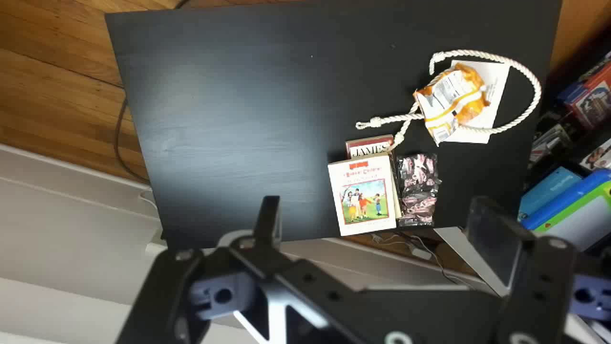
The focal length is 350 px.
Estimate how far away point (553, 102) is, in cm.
111.1
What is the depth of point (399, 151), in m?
0.809
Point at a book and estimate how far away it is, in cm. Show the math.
Position in the image: (359, 175)
Opposite edges: (333, 199), (392, 189)
Span in pixels = √((392 − 333)² + (199 − 189)²) = 60 px
Actual span ≈ 13.6 cm
Depth = focal length × actual span ÷ span in pixels = 350 × 13.6 ÷ 60 = 79.3 cm
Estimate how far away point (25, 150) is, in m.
1.287
